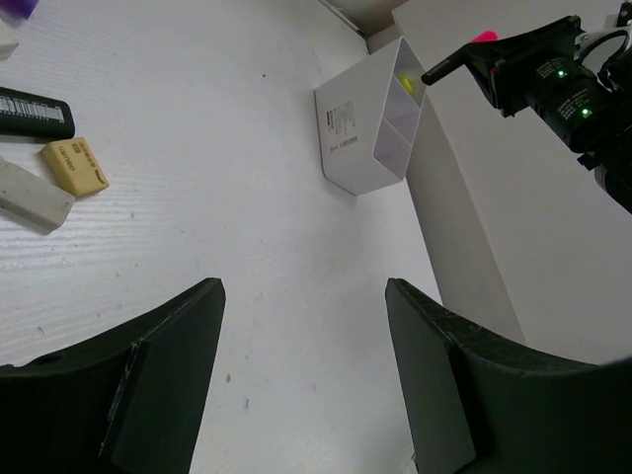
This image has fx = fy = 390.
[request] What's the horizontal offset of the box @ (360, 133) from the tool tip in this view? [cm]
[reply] Right 5.8 centimetres
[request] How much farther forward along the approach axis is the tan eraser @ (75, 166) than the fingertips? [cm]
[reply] Roughly 9.3 centimetres
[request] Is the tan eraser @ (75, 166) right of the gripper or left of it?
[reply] Left
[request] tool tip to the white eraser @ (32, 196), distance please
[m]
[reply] Roughly 0.159 metres
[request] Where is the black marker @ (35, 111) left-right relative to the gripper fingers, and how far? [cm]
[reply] Left 15.0 centimetres
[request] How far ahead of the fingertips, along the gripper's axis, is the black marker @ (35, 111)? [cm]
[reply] Roughly 10.8 centimetres
